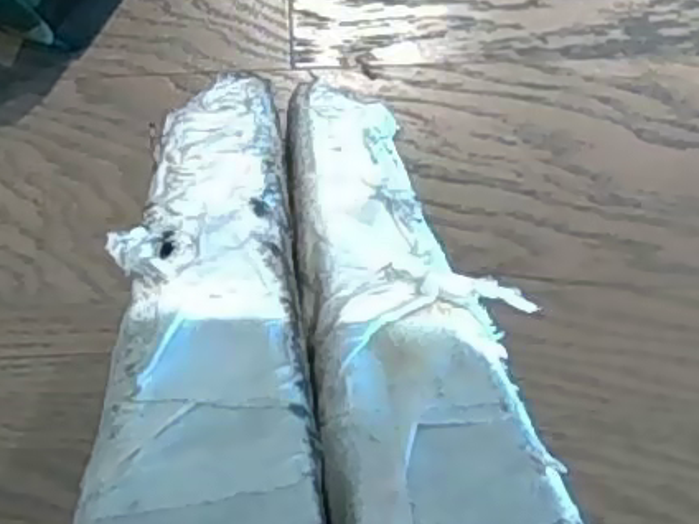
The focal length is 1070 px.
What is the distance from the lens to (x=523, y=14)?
616mm

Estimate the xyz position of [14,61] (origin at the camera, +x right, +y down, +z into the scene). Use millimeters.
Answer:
(-194, -114, 591)

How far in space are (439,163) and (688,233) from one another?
14.1 centimetres

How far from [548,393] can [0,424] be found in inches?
12.08

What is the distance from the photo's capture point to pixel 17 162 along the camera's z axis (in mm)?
593

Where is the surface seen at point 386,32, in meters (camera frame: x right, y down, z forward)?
(0.019, -0.130, 0.610)

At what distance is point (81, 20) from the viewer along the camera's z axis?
0.562m

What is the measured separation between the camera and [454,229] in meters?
0.614

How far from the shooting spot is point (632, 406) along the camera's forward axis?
626mm

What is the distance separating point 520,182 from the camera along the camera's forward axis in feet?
2.024

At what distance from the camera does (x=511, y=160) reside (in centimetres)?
61.6

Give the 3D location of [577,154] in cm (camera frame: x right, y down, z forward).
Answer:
(12.3, -6.0, 61.9)

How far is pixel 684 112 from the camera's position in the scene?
2.048 ft

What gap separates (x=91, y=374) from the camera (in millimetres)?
600
